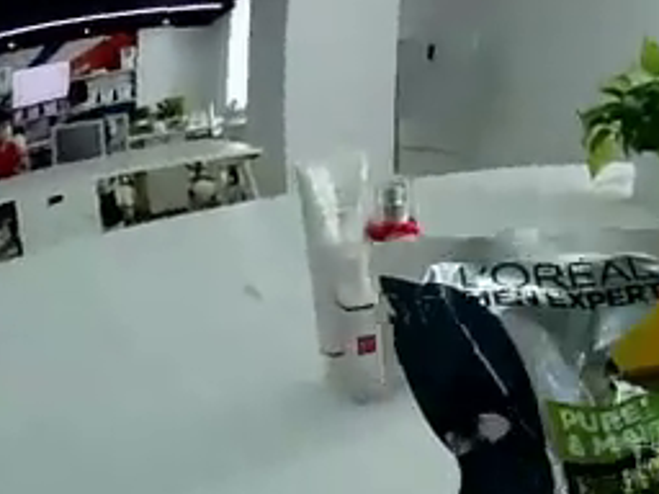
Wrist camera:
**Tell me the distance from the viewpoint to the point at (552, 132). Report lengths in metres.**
Roughly 2.772 metres

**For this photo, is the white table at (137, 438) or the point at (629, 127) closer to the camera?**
The white table at (137, 438)

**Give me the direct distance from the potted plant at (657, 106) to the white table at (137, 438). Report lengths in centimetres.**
Roughly 107.4 centimetres

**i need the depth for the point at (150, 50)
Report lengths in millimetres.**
Roughly 5419 millimetres

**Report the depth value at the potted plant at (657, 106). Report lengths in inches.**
Roughly 37.1 inches

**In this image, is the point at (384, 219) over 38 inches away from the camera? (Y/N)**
N

